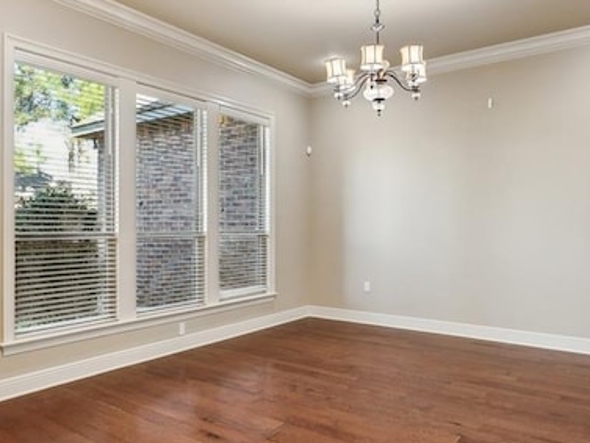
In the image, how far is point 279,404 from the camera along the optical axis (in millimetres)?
3264

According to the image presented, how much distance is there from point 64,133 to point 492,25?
390cm

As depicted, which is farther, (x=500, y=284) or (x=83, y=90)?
(x=500, y=284)

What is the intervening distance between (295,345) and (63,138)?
296 cm

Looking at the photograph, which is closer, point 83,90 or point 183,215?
point 83,90

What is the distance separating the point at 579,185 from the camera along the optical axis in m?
4.86

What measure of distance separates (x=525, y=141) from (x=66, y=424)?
486 cm

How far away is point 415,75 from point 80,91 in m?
2.57

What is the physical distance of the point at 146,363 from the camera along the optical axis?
4.09 metres

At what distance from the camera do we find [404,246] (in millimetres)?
5782

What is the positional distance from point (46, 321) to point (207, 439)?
1.65 meters

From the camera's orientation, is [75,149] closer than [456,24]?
Yes

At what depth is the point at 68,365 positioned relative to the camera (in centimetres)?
356

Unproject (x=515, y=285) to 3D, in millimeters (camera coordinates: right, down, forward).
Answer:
(2255, 664, 5176)

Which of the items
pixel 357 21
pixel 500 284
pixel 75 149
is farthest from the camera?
pixel 500 284

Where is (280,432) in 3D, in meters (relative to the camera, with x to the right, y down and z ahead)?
(-0.09, 1.25, 2.83)

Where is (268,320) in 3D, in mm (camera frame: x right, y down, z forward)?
(-341, 1190, 5731)

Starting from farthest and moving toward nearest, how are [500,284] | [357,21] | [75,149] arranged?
[500,284] > [357,21] > [75,149]

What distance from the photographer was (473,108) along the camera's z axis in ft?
17.7

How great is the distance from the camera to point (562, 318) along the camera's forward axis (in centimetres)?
496

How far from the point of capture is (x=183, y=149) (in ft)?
15.2

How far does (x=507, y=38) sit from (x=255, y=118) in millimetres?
2695

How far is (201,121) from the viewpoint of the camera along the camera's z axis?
4.81 m
